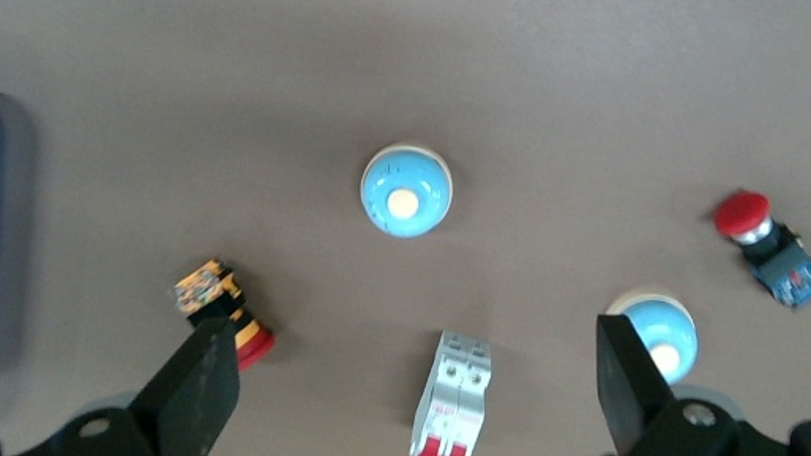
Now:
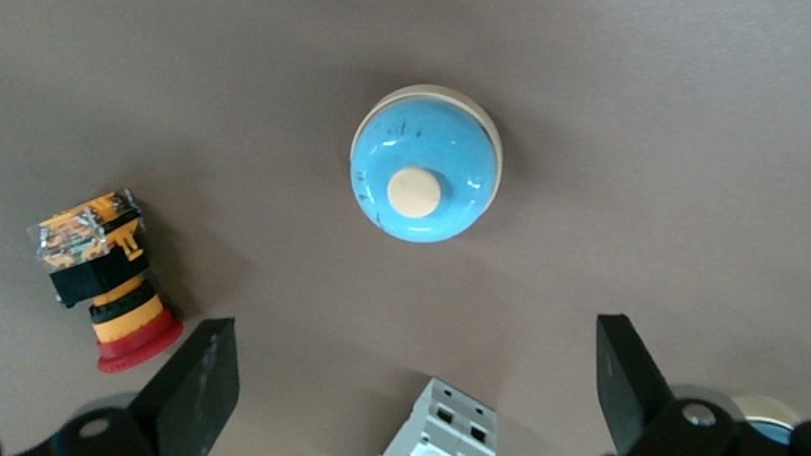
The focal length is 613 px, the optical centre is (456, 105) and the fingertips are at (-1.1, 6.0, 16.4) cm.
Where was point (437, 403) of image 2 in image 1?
[449, 347]
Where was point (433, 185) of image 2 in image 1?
[413, 199]
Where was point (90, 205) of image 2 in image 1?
[204, 268]
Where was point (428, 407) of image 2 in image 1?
[443, 353]
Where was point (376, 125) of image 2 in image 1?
[372, 172]
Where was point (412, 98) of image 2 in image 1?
[389, 152]
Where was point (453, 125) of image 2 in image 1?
[417, 161]
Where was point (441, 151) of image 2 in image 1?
[413, 177]
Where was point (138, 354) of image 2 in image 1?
[245, 361]
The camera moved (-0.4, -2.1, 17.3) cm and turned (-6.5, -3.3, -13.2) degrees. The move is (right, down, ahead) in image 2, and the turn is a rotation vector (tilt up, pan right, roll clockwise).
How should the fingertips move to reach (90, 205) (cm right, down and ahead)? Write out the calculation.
Same point in image 1: (204, 268)
Lens distortion: small
Without the rotation = (204, 268) rotated by (6.5, 3.3, 13.2) degrees = (227, 138)
Shift in x = 227 − 90 = 137 px
Pixels from centre = 227 − 456 = -229 px
Depth = (focal length × move right − pixels from centre × move ahead) / shift = (613 × (-0.4) − (-229) × 17.3) / 137 = (-245.2 − (-3961.7)) / 137 = 3716.5 / 137 = 27.1 cm
Right of the camera ≈ -16.3 cm
Down from the camera ≈ 4.5 cm
Offset = (right, down, depth) − fingertips = (-16.3, 4.5, 27.1) − (-1.1, 6.0, 16.4) = (-15.2, -1.5, 10.7) cm
Between the fingers? no
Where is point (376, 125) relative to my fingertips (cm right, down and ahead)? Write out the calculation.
Same point in image 1: (372, 172)
Lens distortion: small
Without the rotation = (372, 172) rotated by (6.5, 3.3, 13.2) degrees = (403, 86)
Shift in y = 86 − 125 = -39 px
Pixels from centre = 86 − 105 = -19 px
Depth = (focal length × move down − pixels from centre × move ahead) / shift = (613 × (-2.1) − (-19) × 17.3) / (-39) = (-1287.3 − (-328.7)) / (-39) = -958.6 / (-39) = 24.6 cm
Right of the camera = (x − centre x) × depth / focal length = (376 − 456) × 24.6 / 613 = -3.2 cm
Down from the camera = (y − centre y) × depth / focal length = (125 − 105) × 24.6 / 613 = 0.8 cm
Offset = (right, down, depth) − fingertips = (-3.2, 0.8, 24.6) − (-1.1, 6.0, 16.4) = (-2.1, -5.2, 8.2) cm
Between the fingers? no
